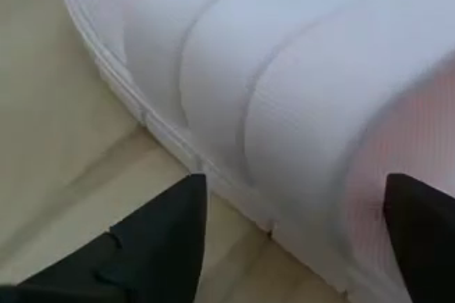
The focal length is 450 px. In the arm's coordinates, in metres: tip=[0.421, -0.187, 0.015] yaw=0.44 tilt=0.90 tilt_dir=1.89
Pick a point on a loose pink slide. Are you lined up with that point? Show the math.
Loose pink slide: at (368, 102)
Where the gripper would land if lowered vertically: (301, 197)
Offset right in the picture: about 0.006 m
Offset up in the picture: about 0.007 m
Picture right, in the arm's axes = (cos(yaw), sin(yaw)) = (cos(0.44), sin(0.44)) = (0.905, 0.426)
Picture up, in the arm's axes = (-sin(yaw), cos(yaw)) = (-0.426, 0.905)
Move = offset right * picture right + offset up * picture up = 0.006 * (0.905, 0.426) + 0.007 * (-0.426, 0.905) = (0.002, 0.009) m
New position = tip + move = (0.421, -0.187) + (0.002, 0.009) = (0.423, -0.178) m
Distance to move = sqrt(0.002^2 + 0.009^2) = 0.009 m
Lined up (within 0.02 m)? 0.009 < 0.02, so yes
